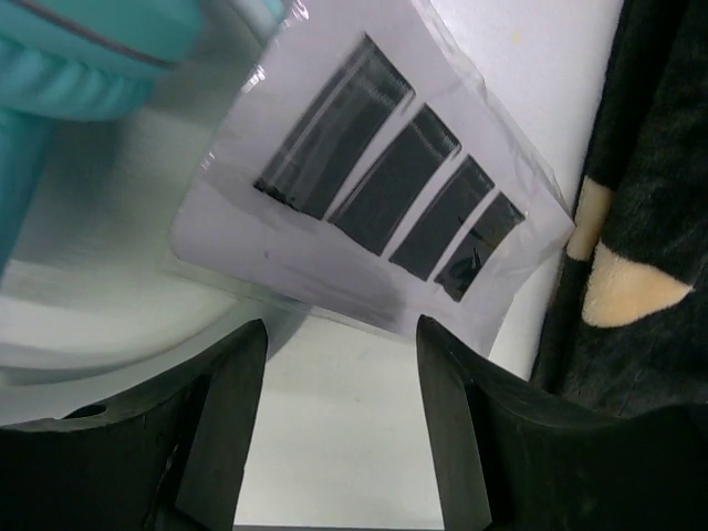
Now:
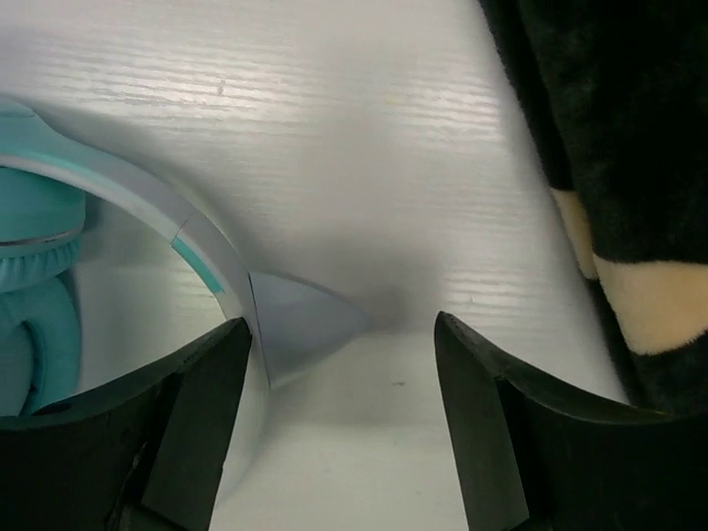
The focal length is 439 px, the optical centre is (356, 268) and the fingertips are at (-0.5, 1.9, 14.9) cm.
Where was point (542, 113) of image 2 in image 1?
[630, 117]
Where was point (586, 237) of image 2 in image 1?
[596, 227]
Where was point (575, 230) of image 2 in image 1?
[588, 219]
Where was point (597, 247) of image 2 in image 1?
[610, 240]
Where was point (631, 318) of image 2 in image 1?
[603, 298]
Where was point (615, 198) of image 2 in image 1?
[652, 211]
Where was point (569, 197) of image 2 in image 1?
[602, 192]
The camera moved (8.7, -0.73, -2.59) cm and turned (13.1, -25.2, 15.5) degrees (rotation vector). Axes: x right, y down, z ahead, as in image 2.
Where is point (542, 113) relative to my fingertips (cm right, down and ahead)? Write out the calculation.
Same point in image 1: (630, 117)
Lens distortion: small
Corrected for the turn = (630, 117) rotated by (-13.1, 25.2, -15.5) degrees = (906, 56)
Parallax in x = 906 - 542 = 364 px
Pixels from centre = 906 - 356 = 550 px
Depth = (focal length * move right - pixels from centre * move ahead) / parallax = (439 * 8.7 - 550 * (-2.59)) / 364 = (3819.3 - (-1424.5)) / 364 = 5243.8 / 364 = 14.4 cm
Right of the camera ≈ 6.2 cm
Down from the camera ≈ -5.2 cm
Offset = (right, down, depth) - fingertips = (6.2, -5.2, 14.4) - (-0.5, 1.9, 14.9) = (6.7, -7.1, -0.5) cm
Between the fingers? no
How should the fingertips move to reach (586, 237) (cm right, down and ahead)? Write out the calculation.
Same point in image 1: (596, 227)
Lens distortion: small
Corrected for the turn = (596, 227) rotated by (-13.1, 25.2, -15.5) degrees = (927, 207)
Parallax in x = 927 - 586 = 341 px
Pixels from centre = 927 - 356 = 571 px
Depth = (focal length * move right - pixels from centre * move ahead) / parallax = (439 * 8.7 - 571 * (-2.59)) / 341 = (3819.3 - (-1478.89)) / 341 = 5298.19 / 341 = 15.5 cm
Right of the camera = (x - centre x) * depth / focal length = (586 - 356) * 15.5 / 439 = 8.1 cm
Down from the camera = (y - centre y) * depth / focal length = (237 - 268) * 15.5 / 439 = -1.1 cm
Offset = (right, down, depth) - fingertips = (8.1, -1.1, 15.5) - (-0.5, 1.9, 14.9) = (8.6, -3.0, 0.6) cm
Between the fingers? no
